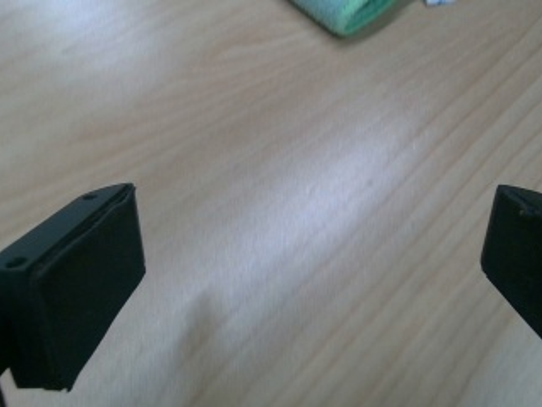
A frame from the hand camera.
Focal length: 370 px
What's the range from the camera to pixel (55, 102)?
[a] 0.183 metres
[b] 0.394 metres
a
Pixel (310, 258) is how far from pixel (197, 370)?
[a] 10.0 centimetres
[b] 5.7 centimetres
b
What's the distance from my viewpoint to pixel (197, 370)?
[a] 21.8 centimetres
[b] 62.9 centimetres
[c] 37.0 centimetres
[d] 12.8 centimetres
d
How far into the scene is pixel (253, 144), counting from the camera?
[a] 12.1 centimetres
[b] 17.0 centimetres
b
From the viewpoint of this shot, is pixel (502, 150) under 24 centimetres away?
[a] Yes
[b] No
a
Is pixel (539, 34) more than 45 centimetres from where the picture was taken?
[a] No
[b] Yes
a
